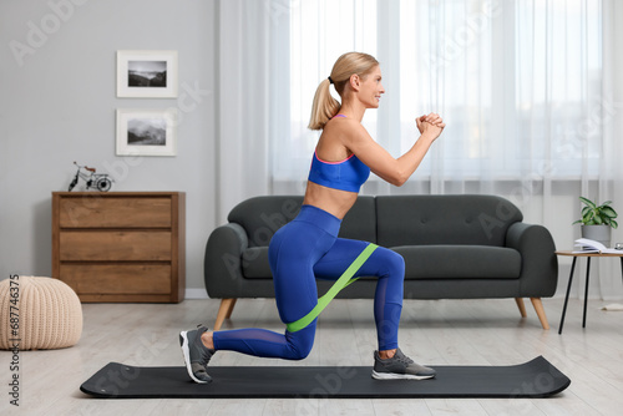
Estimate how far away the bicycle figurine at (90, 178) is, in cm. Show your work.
Edge pixels: (70, 182), (113, 182)
Actual size ≈ 34.1 cm
Size in the image = 113 - 70 = 43 px
Focal length ≈ 800 px
Depth = focal length × actual size / size in the image = 800 × 34.1 / 43 = 634.4 cm
